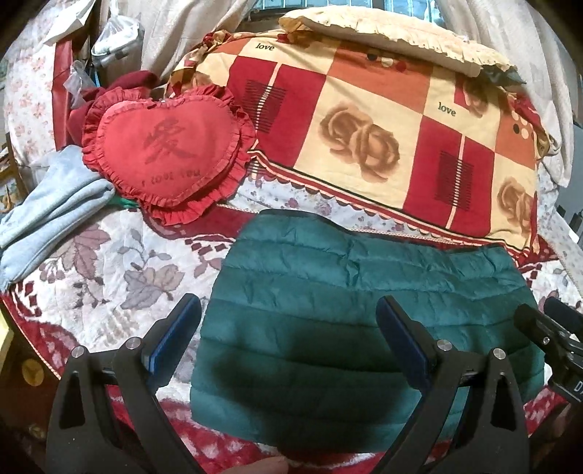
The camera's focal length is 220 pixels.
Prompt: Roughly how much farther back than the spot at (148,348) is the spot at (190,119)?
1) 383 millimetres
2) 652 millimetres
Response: 1) 383 millimetres

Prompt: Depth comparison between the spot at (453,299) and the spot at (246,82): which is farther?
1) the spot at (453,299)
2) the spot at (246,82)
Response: 2) the spot at (246,82)

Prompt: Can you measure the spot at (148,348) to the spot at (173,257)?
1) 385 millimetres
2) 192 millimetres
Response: 1) 385 millimetres

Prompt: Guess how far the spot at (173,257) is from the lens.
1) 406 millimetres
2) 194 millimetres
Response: 1) 406 millimetres

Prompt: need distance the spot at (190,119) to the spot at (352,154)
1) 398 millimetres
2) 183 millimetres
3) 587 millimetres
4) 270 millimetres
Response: 1) 398 millimetres

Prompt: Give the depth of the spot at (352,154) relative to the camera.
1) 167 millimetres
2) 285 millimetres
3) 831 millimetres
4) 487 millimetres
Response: 4) 487 millimetres

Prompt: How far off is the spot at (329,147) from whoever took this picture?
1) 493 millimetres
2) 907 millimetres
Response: 1) 493 millimetres

